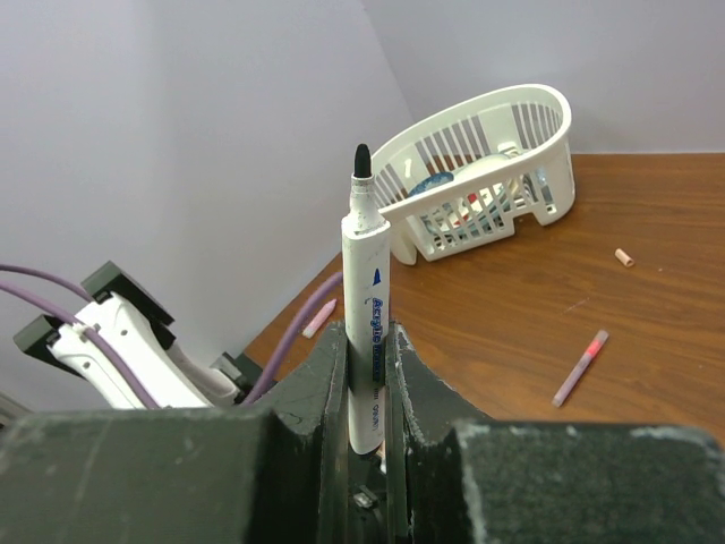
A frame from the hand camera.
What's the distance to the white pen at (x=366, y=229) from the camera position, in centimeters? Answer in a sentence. From the lens, the white pen at (x=366, y=229) is about 11cm away.
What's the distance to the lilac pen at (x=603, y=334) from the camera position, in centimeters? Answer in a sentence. From the lens, the lilac pen at (x=603, y=334) is about 57cm away.
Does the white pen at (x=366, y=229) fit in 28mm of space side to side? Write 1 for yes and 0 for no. 1
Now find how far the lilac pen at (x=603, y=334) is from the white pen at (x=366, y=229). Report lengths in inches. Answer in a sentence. Between the white pen at (x=366, y=229) and the lilac pen at (x=603, y=334), the distance is 22in.
